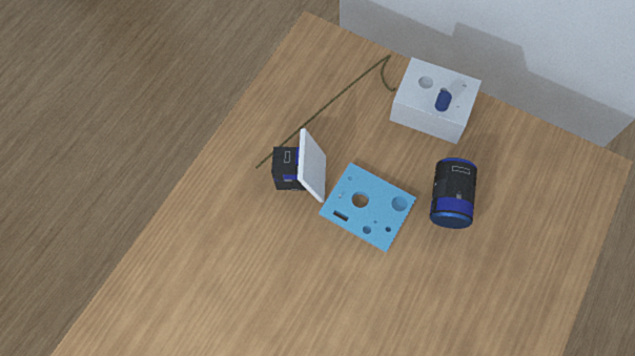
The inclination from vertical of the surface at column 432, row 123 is 0 degrees.
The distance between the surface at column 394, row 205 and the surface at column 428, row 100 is 20.3 centimeters.
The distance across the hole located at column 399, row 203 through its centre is 2.9 centimeters.
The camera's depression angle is 68 degrees.
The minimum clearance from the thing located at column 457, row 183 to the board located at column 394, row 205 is 2.9 centimeters.
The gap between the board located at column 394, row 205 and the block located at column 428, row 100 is 12.4 centimeters.
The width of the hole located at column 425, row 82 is 2.8 centimeters.
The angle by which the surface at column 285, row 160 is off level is 0 degrees.
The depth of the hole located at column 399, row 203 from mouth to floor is 1.2 centimeters.
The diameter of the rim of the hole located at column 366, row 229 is 1.6 centimeters.
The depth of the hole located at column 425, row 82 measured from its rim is 0.9 centimeters.
